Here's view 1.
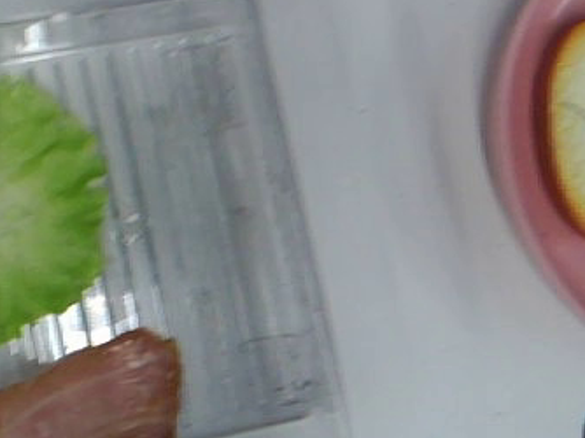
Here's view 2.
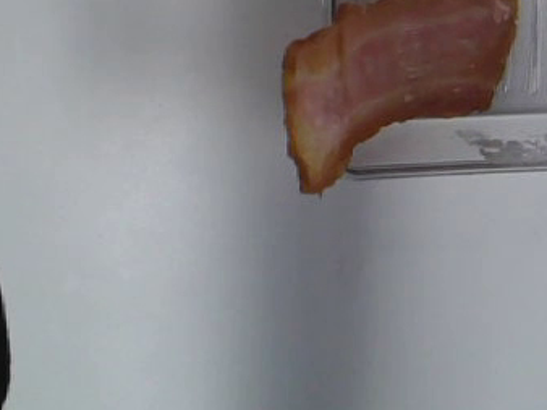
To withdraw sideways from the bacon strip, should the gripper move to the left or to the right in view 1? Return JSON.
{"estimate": "right"}

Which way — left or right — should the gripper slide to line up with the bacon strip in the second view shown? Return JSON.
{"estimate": "right"}

